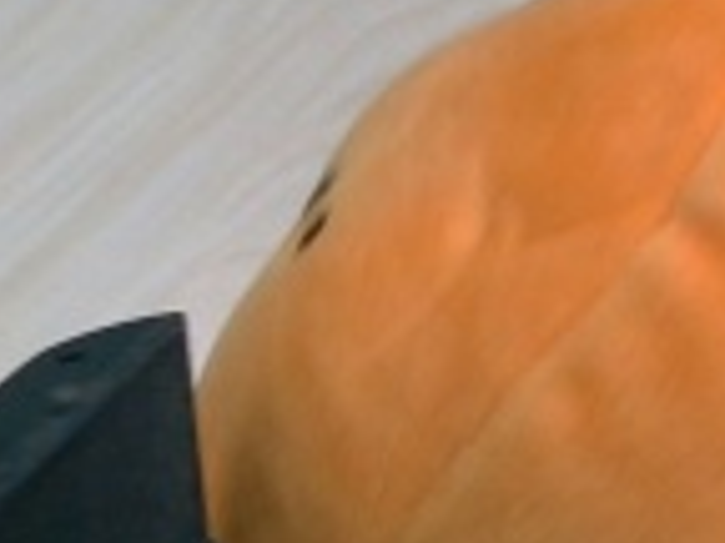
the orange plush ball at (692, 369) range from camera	8 cm
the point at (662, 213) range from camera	10 cm
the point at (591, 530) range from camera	8 cm
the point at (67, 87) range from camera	29 cm
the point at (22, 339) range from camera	23 cm
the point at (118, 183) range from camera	26 cm
